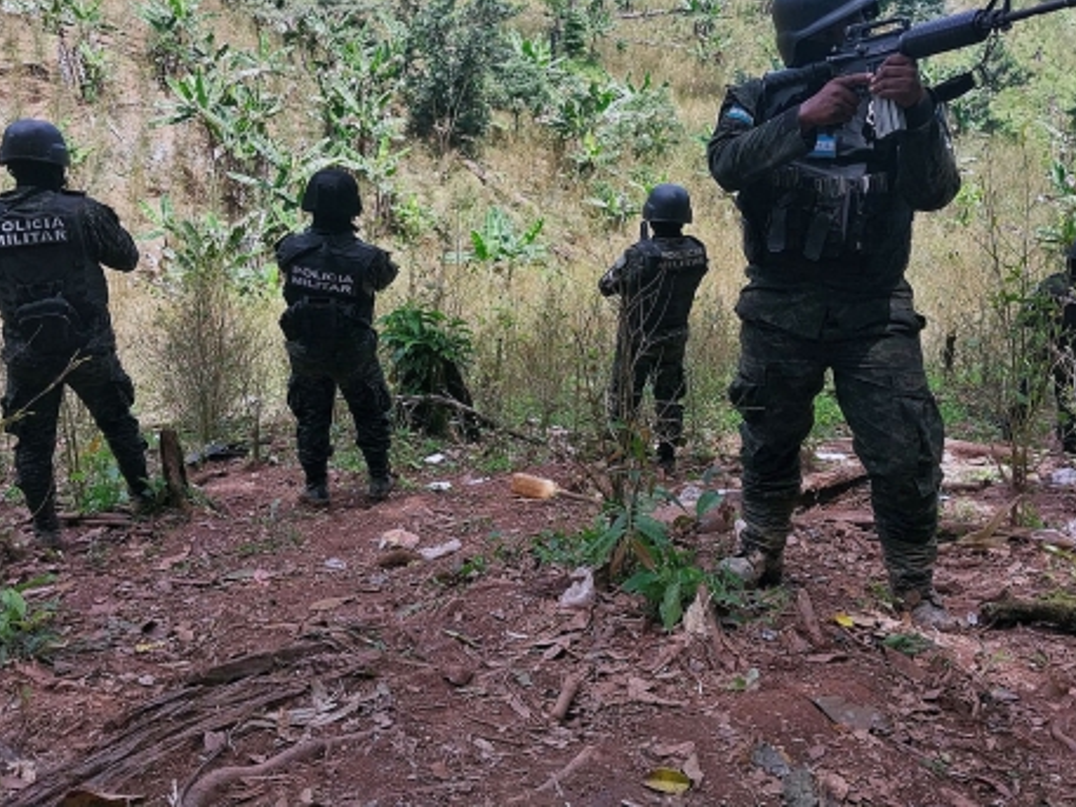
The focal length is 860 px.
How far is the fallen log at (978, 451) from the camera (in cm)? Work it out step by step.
Edges: (944, 445), (1011, 456)
Actual size: about 38.9 cm
Apparent size = sqrt((1011 - 944)^2 + (456 - 445)^2) = 68 px
Distance from the camera = focal length * actual size / apparent size = 860 * 38.9 / 68 = 492.0 cm
